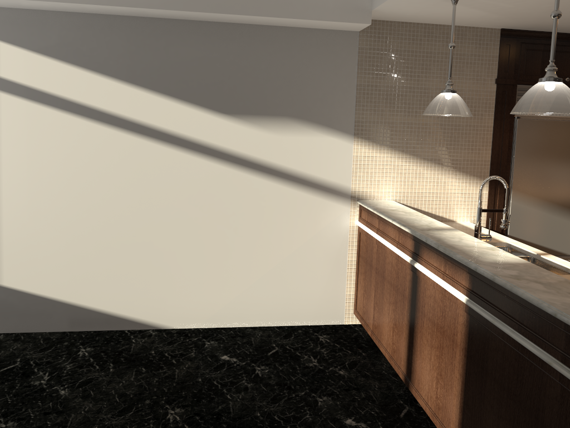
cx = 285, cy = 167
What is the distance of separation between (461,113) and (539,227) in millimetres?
1997

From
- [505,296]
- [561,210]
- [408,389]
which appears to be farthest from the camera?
[561,210]

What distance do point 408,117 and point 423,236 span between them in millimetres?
1522

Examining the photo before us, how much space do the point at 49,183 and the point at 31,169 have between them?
0.55 feet

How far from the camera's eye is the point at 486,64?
4223mm

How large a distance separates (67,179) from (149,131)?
73 cm

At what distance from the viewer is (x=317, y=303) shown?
13.8 feet

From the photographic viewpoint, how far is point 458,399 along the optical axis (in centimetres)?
249

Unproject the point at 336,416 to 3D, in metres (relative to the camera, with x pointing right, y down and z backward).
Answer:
(0.31, 1.48, -2.93)

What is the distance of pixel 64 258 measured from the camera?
12.7ft

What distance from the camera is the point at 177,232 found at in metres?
3.98

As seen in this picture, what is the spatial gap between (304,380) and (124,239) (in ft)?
5.76

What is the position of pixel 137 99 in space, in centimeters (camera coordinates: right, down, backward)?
(-115, -53, -383)

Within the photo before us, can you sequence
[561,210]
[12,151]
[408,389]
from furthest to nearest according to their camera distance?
[561,210] → [12,151] → [408,389]

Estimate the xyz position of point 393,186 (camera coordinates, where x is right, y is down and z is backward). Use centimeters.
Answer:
(93, 16, -421)

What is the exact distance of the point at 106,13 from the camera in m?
3.69

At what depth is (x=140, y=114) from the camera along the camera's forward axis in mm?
3839

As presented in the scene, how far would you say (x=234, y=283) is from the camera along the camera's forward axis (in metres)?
4.08

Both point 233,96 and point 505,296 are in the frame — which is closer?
point 505,296

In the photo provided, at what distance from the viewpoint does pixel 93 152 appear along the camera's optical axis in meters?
3.82

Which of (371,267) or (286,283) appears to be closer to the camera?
(371,267)

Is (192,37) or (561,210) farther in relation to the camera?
(561,210)

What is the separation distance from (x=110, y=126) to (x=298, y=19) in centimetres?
166
